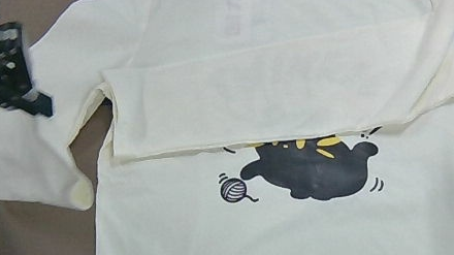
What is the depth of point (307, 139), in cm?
87.9
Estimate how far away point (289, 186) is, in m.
0.856
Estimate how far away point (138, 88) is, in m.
0.894
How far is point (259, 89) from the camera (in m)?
0.901
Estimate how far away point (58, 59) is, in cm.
91.6
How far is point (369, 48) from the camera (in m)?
0.926
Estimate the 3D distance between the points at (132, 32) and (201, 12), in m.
0.092
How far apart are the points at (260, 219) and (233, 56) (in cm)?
22.1
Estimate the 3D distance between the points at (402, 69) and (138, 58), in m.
0.332
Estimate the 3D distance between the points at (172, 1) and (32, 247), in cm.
36.1
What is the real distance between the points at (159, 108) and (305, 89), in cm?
18.3
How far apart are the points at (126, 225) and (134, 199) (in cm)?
3.3
